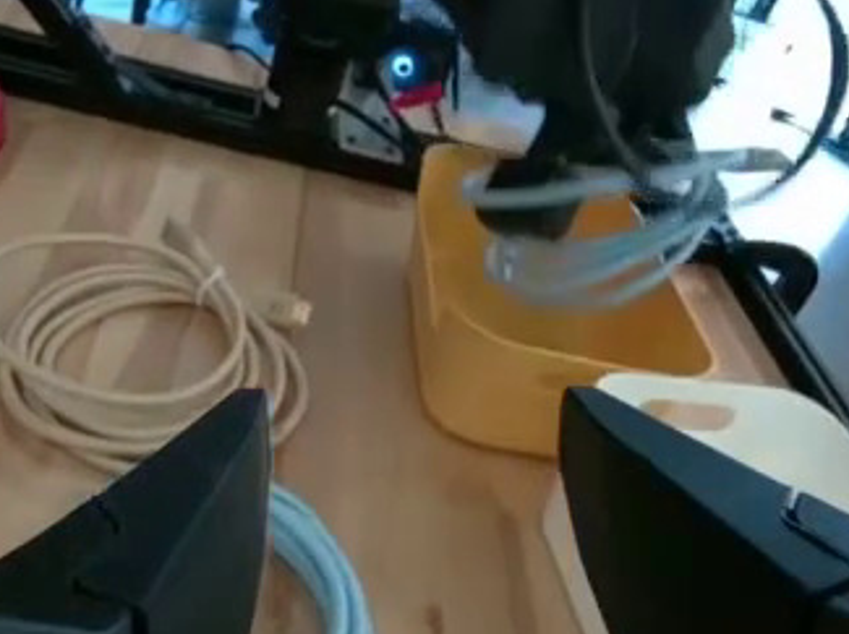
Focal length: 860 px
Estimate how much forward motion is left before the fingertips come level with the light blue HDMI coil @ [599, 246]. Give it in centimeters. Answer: 32.5 cm.
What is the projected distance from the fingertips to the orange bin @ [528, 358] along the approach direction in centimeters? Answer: 27.5 cm.
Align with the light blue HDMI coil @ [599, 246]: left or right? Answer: Right.
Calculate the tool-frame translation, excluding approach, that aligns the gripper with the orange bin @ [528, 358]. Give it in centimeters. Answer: 7.2 cm right, 11.8 cm down.
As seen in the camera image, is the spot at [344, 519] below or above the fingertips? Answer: Below.
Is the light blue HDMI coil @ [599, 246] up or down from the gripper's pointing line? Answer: Down.
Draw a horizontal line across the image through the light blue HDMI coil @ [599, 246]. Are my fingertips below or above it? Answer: Below.
